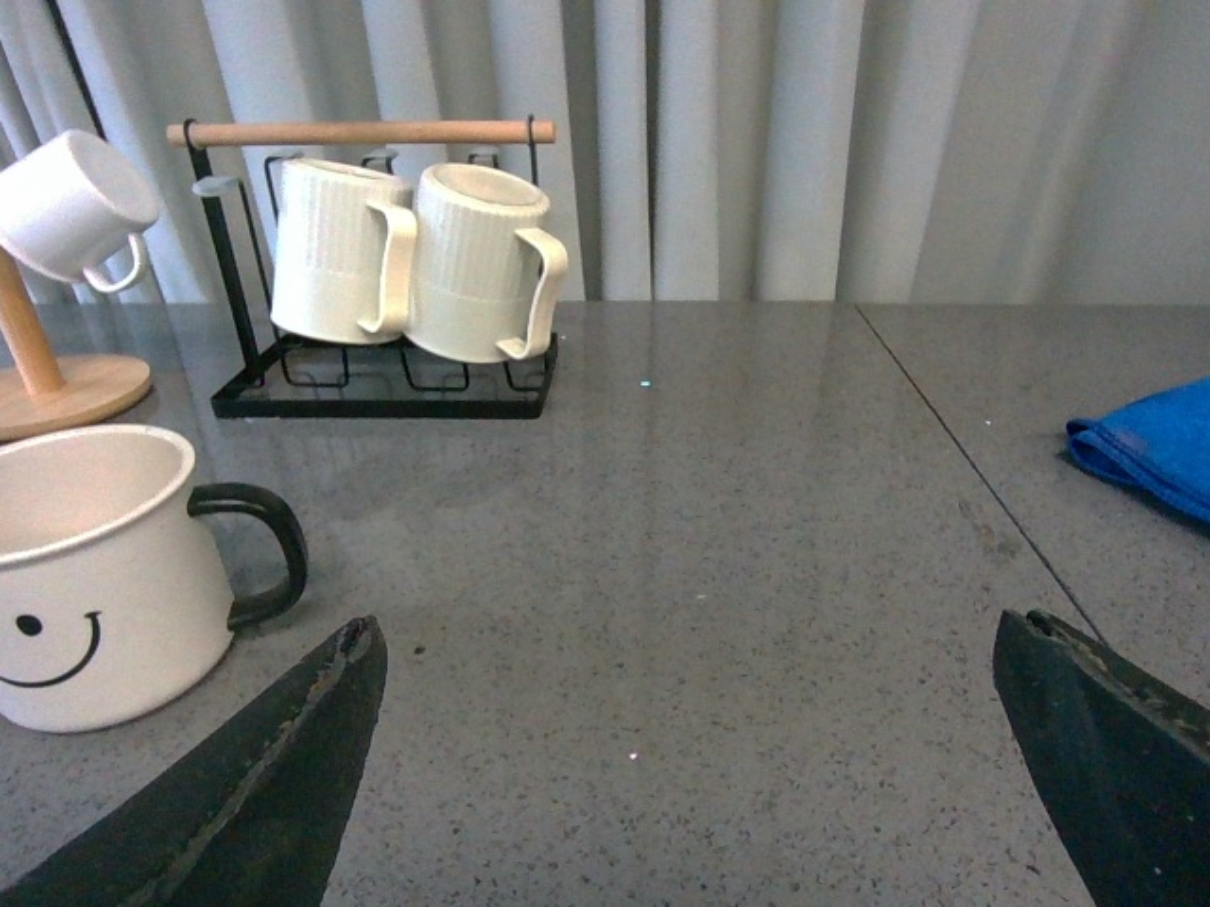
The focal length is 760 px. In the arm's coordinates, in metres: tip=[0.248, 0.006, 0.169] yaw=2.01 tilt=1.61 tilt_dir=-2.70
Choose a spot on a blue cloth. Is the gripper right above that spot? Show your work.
Blue cloth: pixel (1148, 444)
Spot straight below the gripper: below the picture
Gap right in the picture ≈ 0.292 m
Gap up in the picture ≈ 0.300 m
Picture right, in the arm's axes = (cos(yaw), sin(yaw)) = (cos(2.01), sin(2.01)) = (-0.425, 0.905)
Picture up, in the arm's axes = (-sin(yaw), cos(yaw)) = (-0.905, -0.425)
Move = gap right * picture right + gap up * picture up = 0.292 * (-0.425, 0.905) + 0.300 * (-0.905, -0.425) = (-0.396, 0.137) m
New position = tip + move = (0.248, 0.006) + (-0.396, 0.137) = (-0.148, 0.143) m
Distance to move = sqrt((-0.396)^2 + 0.137^2) = 0.419 m
Lined up (within 0.02 m)? 0.419 >= 0.02, so no
